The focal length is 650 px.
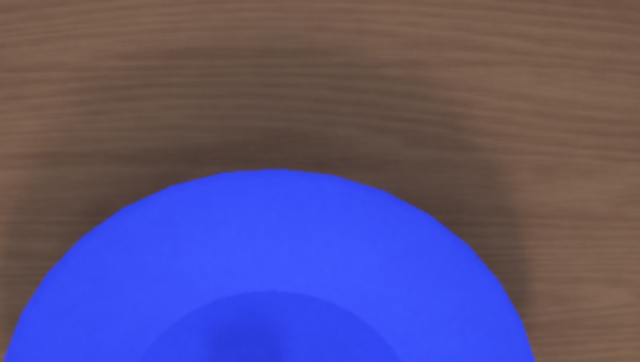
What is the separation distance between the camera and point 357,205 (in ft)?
0.689

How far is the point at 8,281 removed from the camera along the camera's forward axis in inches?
8.64

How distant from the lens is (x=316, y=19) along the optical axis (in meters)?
0.228

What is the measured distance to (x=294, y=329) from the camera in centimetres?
22.6

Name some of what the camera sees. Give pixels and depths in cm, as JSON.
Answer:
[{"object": "plate", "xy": [292, 355], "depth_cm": 22.6}]
